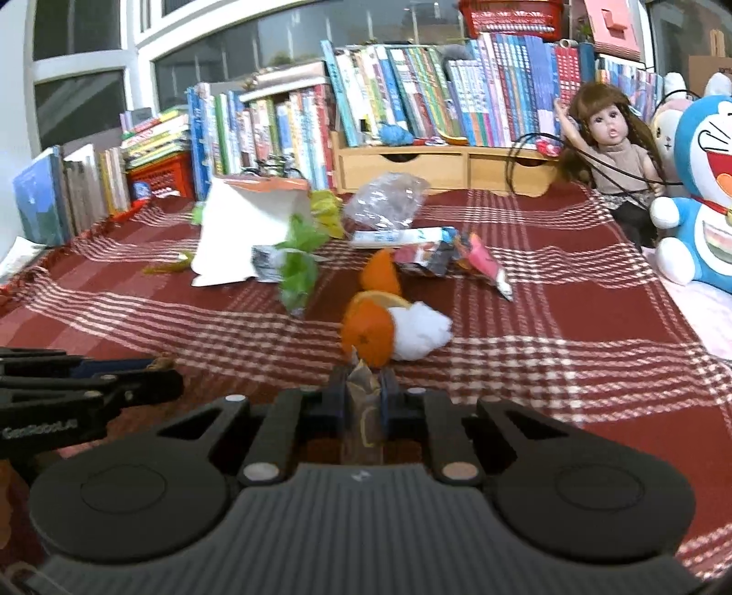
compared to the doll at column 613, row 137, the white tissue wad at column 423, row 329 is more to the left in this shot.
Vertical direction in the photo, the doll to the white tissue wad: down.
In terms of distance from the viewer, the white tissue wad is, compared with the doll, closer.
